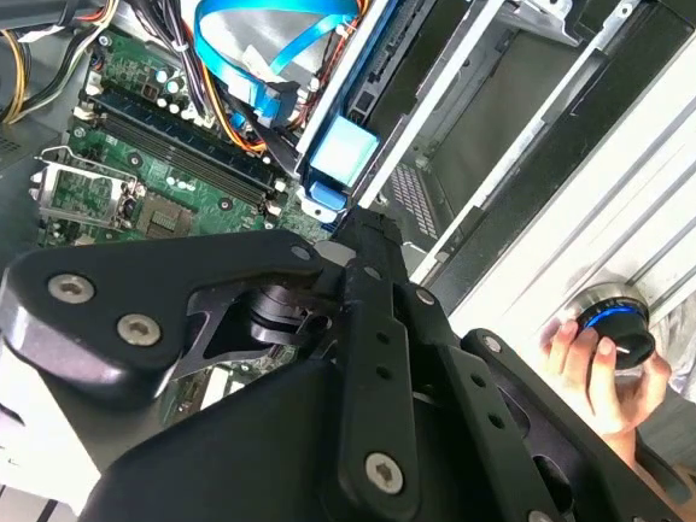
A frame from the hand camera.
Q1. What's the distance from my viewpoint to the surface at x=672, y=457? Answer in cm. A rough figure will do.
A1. The camera is 185 cm from the surface at x=672, y=457.

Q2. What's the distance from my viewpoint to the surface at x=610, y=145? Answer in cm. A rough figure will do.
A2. The camera is 37 cm from the surface at x=610, y=145.

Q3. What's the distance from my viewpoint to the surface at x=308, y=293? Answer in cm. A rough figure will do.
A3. The camera is 11 cm from the surface at x=308, y=293.

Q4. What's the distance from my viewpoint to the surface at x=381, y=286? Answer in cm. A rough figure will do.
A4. The camera is 12 cm from the surface at x=381, y=286.

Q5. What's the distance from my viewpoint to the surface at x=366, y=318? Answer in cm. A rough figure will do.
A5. The camera is 9 cm from the surface at x=366, y=318.

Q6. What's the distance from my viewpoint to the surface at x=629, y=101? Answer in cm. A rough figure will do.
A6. The camera is 19 cm from the surface at x=629, y=101.

